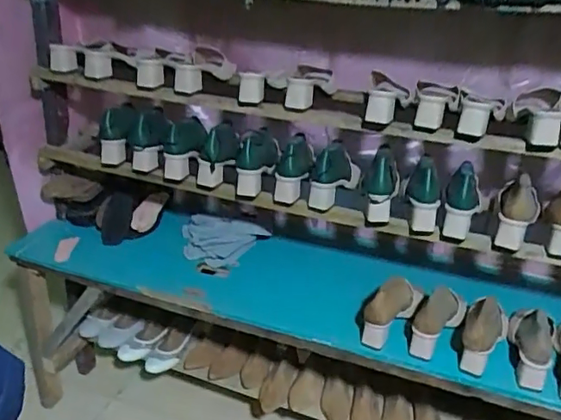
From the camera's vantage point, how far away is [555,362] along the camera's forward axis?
108.6 cm

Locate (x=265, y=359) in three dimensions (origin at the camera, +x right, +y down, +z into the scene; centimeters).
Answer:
(-4.4, 44.4, 162.0)

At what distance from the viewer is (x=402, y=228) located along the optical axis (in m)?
1.13

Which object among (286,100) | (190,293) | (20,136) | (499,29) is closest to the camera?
(499,29)

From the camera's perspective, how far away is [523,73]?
1.25 meters

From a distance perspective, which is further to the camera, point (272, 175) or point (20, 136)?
point (20, 136)

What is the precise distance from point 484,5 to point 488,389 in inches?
28.76

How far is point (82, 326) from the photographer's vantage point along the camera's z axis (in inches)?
68.05

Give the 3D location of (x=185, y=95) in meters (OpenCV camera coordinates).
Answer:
(-0.204, -0.248, 1.172)

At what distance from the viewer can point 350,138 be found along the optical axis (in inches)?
50.09

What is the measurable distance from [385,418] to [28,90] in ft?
4.16

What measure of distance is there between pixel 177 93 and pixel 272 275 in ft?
1.77

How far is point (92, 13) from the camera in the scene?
4.528ft

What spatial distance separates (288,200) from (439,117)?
36.7 cm

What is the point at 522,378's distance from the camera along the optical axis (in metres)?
1.07

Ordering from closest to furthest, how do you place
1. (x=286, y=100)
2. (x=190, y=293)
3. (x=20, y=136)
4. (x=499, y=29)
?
(x=499, y=29) < (x=286, y=100) < (x=190, y=293) < (x=20, y=136)

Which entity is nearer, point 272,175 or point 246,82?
point 246,82

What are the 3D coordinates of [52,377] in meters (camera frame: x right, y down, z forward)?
(-0.732, 0.539, 1.751)

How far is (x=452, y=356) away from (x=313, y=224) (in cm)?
58.6

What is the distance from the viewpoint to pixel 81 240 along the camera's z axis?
4.921 feet

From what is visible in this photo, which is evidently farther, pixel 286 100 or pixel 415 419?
pixel 415 419

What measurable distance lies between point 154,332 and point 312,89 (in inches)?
36.88

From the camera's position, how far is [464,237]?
1.11 m
